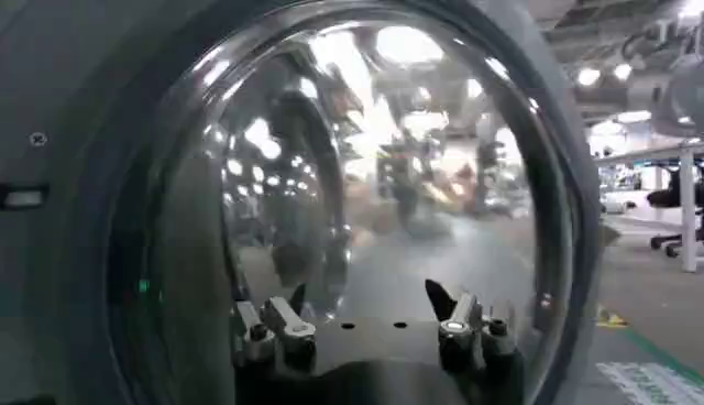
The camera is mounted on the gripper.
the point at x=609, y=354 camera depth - 127 centimeters
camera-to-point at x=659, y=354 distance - 124 centimeters
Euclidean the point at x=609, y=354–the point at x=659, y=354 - 15 centimeters
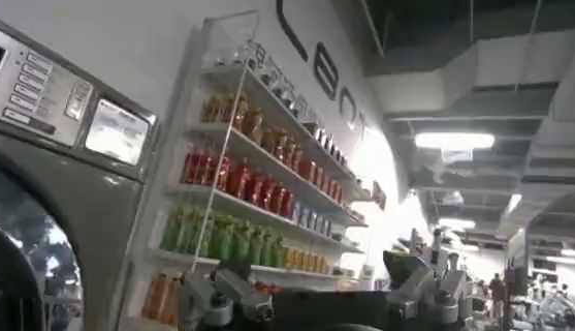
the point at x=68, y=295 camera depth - 53 centimeters
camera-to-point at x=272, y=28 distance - 266 centimeters
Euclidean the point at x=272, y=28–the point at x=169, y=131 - 133 centimeters
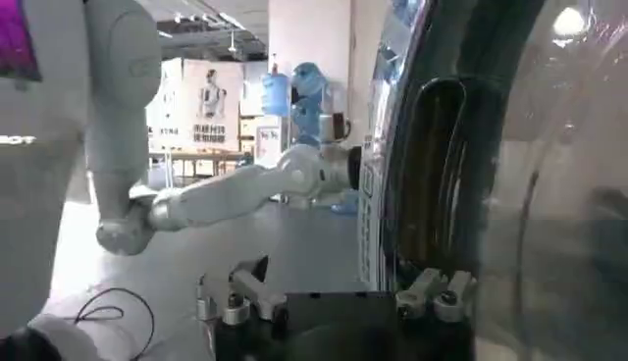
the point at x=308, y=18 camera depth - 340 centimeters
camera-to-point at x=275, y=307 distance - 13 centimeters
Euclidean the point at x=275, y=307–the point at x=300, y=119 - 312 centimeters
